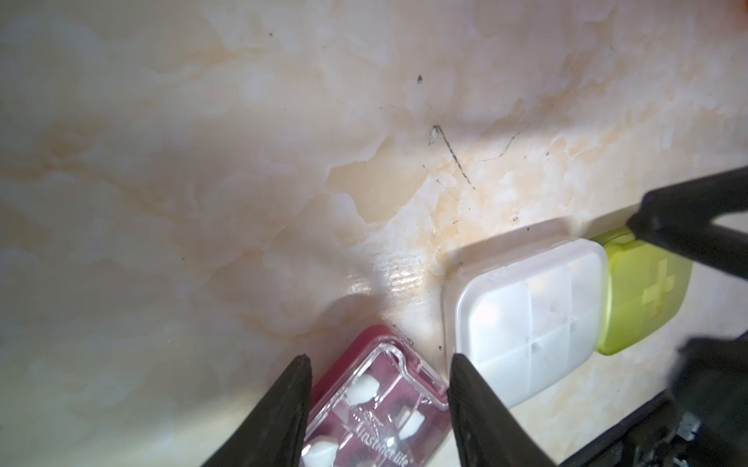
Imagine looking back at the camera from the far side of the scene. Would the maroon pillbox @ (348, 355) be on your right or left compared to the rounded yellow-green pillbox @ (632, 311)?
Options: left | right
right
Is the left half of the image free of the rounded yellow-green pillbox @ (632, 311)?
Options: yes | no
yes
If the maroon pillbox @ (348, 355) were pushed toward the left edge of the photo, would it get horizontally farther from the raised cross @ (657, 288)?
Options: yes | no
yes
